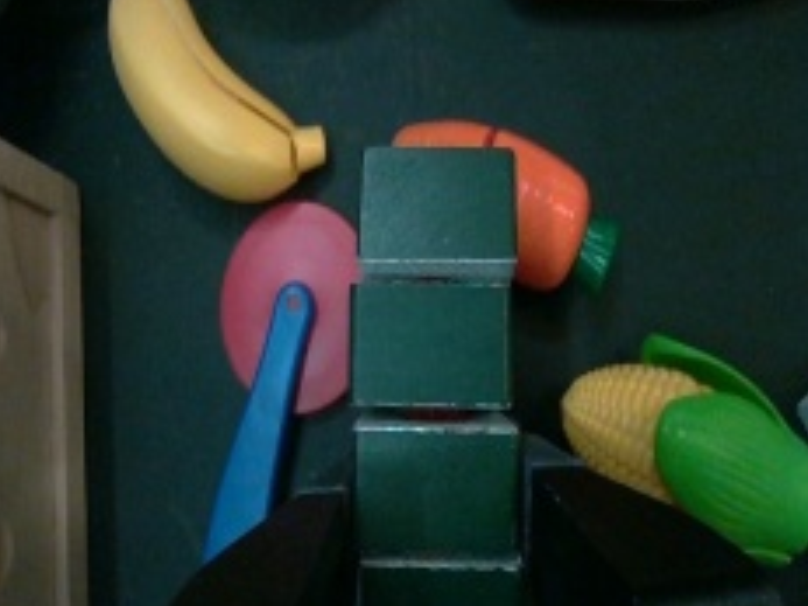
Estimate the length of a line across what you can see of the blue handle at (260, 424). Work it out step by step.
True size ≈ 1.6 cm
Opposite edges: (241, 420), (285, 431)
Apparent size = √((285 − 241)² + (431 − 420)²) = 45 px
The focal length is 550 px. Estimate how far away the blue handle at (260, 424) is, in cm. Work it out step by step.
Depth = focal length × true size / apparent size = 550 × 1.6 / 45 = 19.6 cm
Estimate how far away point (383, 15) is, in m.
0.21
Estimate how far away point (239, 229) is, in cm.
21.0
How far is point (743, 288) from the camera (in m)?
0.20
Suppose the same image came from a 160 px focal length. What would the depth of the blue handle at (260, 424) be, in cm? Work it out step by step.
Depth = focal length × true size / apparent size = 160 × 1.6 / 45 = 5.7 cm
